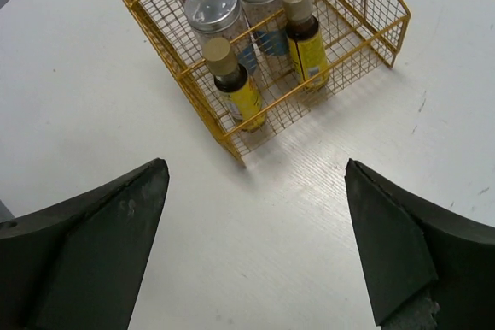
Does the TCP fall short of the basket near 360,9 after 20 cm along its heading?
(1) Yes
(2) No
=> 1
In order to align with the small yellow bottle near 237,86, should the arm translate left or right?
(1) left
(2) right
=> 1
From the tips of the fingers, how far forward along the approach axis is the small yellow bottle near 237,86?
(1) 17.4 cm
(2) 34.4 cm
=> 1
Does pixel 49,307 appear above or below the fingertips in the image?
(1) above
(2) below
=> 2
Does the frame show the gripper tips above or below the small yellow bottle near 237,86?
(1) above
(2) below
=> 2
